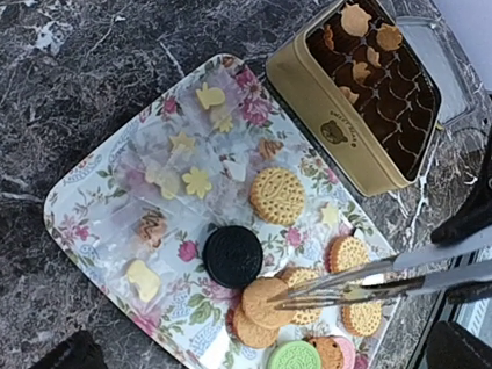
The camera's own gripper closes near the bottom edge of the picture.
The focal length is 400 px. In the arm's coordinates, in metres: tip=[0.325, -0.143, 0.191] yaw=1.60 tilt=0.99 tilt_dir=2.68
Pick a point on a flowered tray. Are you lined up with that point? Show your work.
Flowered tray: pixel (95, 208)
Where the gripper would land if lowered straight down: (104, 320)
Error right in the picture ≈ -0.013 m
Error up in the picture ≈ 0.071 m
Picture right, in the arm's axes = (cos(yaw), sin(yaw)) = (cos(1.60), sin(1.60)) = (-0.029, 1.000)
Picture up, in the arm's axes = (-sin(yaw), cos(yaw)) = (-1.000, -0.029)
Move = error right * picture right + error up * picture up = -0.013 * (-0.029, 1.000) + 0.071 * (-1.000, -0.029) = (-0.071, -0.015) m
New position = tip + move = (0.325, -0.143) + (-0.071, -0.015) = (0.254, -0.158) m
Length of the move = sqrt((-0.071)^2 + (-0.015)^2) = 0.073 m
Lined up (within 0.02 m)? 0.073 >= 0.02, so no
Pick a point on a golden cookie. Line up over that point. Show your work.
Golden cookie: pixel (277, 194)
Where the gripper would land if lowered straight down: (104, 320)
Error right in the picture ≈ 0.125 m
Error up in the picture ≈ 0.101 m
Picture right, in the arm's axes = (cos(yaw), sin(yaw)) = (cos(1.60), sin(1.60)) = (-0.029, 1.000)
Picture up, in the arm's axes = (-sin(yaw), cos(yaw)) = (-1.000, -0.029)
Move = error right * picture right + error up * picture up = 0.125 * (-0.029, 1.000) + 0.101 * (-1.000, -0.029) = (-0.105, 0.122) m
New position = tip + move = (0.325, -0.143) + (-0.105, 0.122) = (0.220, -0.021) m
Length of the move = sqrt((-0.105)^2 + 0.122^2) = 0.161 m
Lined up before the move (within 0.02 m)? 0.161 >= 0.02, so no
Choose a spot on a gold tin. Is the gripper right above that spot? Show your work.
Gold tin: pixel (378, 169)
Where the gripper would land if lowered straight down: (104, 320)
Error right in the picture ≈ 0.233 m
Error up in the picture ≈ 0.136 m
Picture right, in the arm's axes = (cos(yaw), sin(yaw)) = (cos(1.60), sin(1.60)) = (-0.029, 1.000)
Picture up, in the arm's axes = (-sin(yaw), cos(yaw)) = (-1.000, -0.029)
Move = error right * picture right + error up * picture up = 0.233 * (-0.029, 1.000) + 0.136 * (-1.000, -0.029) = (-0.143, 0.229) m
New position = tip + move = (0.325, -0.143) + (-0.143, 0.229) = (0.182, 0.086) m
Length of the move = sqrt((-0.143)^2 + 0.229^2) = 0.270 m
Lined up (within 0.02 m)? 0.270 >= 0.02, so no
